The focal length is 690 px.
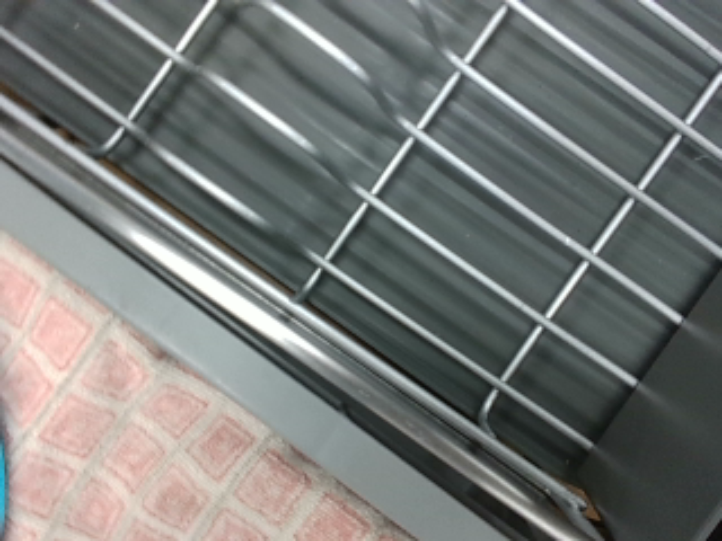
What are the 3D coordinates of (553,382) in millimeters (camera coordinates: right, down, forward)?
(74, 46, 283)

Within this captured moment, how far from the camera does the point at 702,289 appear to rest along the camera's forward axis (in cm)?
27.8

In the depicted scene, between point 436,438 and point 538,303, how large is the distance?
104 mm

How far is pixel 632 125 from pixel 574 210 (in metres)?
0.04

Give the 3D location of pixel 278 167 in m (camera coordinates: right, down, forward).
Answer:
(-0.039, -0.042, 0.283)

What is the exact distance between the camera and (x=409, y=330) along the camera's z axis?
0.28 metres

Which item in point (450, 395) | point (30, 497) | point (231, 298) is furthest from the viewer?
point (450, 395)

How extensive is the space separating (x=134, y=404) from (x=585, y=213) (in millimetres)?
186

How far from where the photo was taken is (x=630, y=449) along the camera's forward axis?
23.6 centimetres

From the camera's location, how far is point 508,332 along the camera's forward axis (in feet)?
0.93

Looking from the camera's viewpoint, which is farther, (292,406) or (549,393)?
(549,393)

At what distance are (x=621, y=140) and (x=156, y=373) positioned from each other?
7.82 inches

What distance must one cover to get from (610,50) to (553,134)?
4.8 centimetres

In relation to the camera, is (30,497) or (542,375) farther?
(542,375)

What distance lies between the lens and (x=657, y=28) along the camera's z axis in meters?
0.28

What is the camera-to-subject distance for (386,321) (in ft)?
0.92

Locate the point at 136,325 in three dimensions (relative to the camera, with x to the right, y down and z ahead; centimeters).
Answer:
(-6.7, 1.6, 19.7)

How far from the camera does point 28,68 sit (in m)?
0.28

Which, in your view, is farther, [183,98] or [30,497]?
[183,98]

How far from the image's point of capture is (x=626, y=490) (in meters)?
0.22

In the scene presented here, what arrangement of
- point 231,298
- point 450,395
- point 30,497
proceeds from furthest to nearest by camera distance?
point 450,395 → point 30,497 → point 231,298

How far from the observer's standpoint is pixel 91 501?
0.751 feet

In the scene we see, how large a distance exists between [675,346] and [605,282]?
0.04 meters
